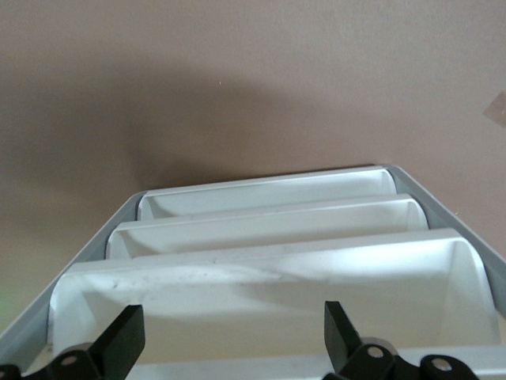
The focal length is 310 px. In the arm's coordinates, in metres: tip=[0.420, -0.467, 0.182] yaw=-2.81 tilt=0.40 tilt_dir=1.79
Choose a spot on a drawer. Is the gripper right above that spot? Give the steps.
Drawer: pixel (269, 273)
Spot straight below the gripper: (241, 270)
Offset right in the image ≈ 0.017 m
Offset up in the image ≈ -0.002 m
Image right, in the arm's axes = (cos(yaw), sin(yaw)) = (cos(-2.81), sin(-2.81)) = (-0.946, -0.326)
Image up, in the arm's axes = (-sin(yaw), cos(yaw)) = (0.326, -0.946)
Move = offset right × image right + offset up × image up = 0.017 × (-0.946, -0.326) + (-0.002) × (0.326, -0.946) = (-0.017, -0.004) m
New position = tip + move = (0.420, -0.467) + (-0.017, -0.004) = (0.403, -0.471) m
Distance to move = √((-0.017)² + (-0.004)²) = 0.017 m
Lined up (within 0.02 m)? 0.017 < 0.02, so yes
